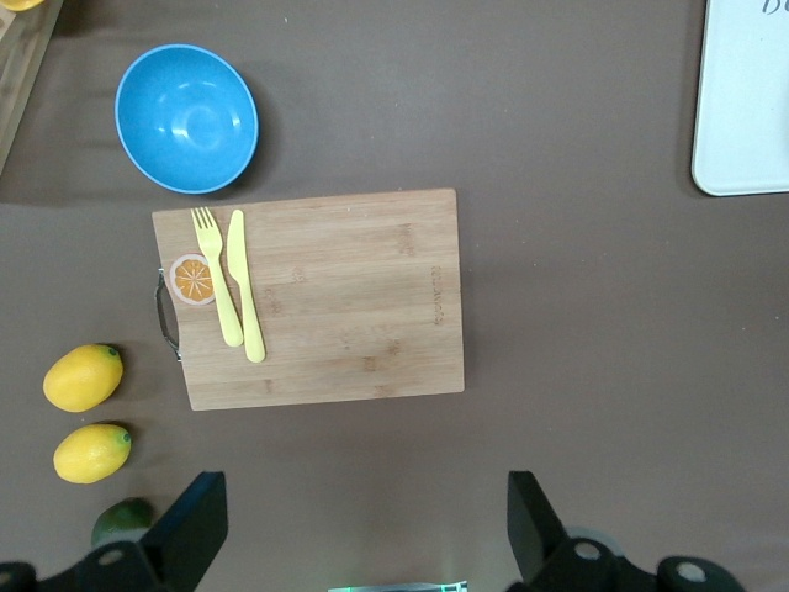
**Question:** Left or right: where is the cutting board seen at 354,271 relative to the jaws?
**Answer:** Left.

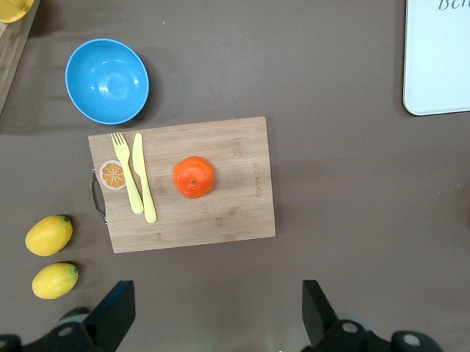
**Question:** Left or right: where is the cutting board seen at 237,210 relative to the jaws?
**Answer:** Right.

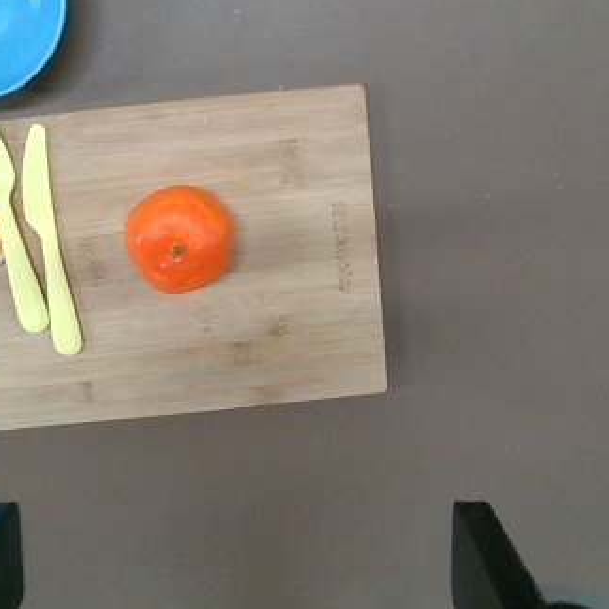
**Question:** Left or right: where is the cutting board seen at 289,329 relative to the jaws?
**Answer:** Right.

